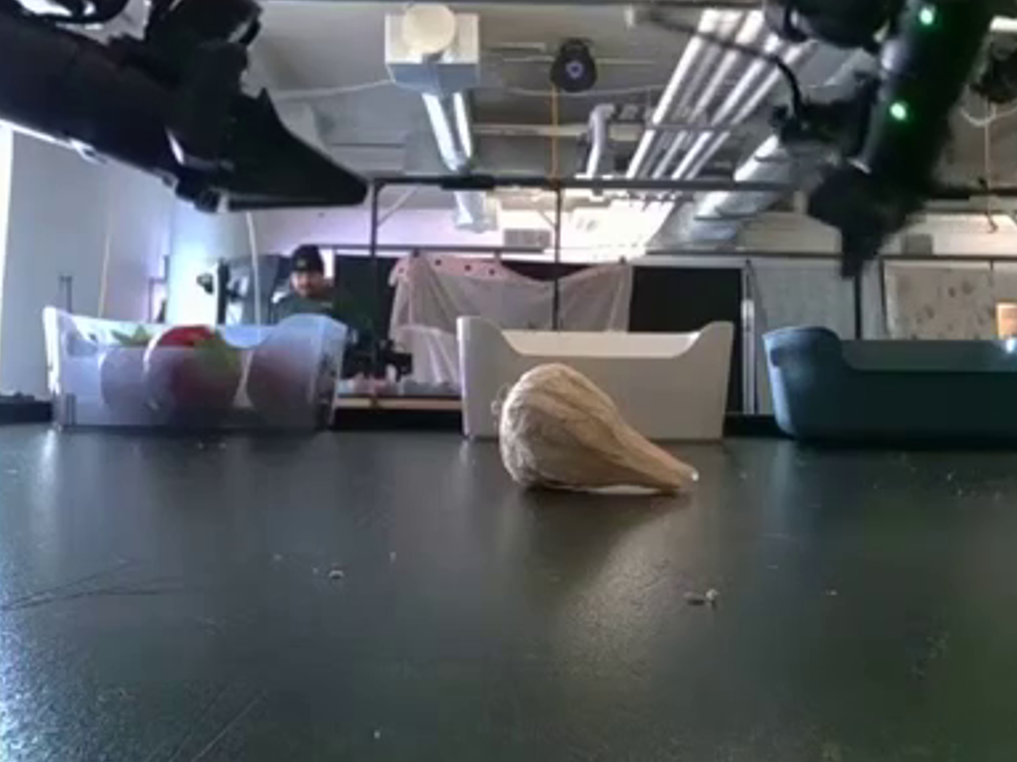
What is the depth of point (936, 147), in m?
0.553
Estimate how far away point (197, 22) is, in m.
0.447
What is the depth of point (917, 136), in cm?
54.6
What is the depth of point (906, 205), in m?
0.527
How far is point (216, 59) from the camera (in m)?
0.384
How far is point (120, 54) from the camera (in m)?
0.436
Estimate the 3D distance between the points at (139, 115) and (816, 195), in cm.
38.5
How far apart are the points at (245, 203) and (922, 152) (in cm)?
41.7
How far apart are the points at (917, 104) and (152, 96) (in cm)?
44.1
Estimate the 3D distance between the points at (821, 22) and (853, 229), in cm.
13.9
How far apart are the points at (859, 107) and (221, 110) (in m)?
0.393
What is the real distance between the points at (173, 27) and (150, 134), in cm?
5.7
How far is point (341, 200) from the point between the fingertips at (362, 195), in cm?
1.4
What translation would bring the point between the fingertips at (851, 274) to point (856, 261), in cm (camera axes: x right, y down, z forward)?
-0.3, -0.9, -1.8
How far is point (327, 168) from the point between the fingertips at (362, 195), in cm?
2.8
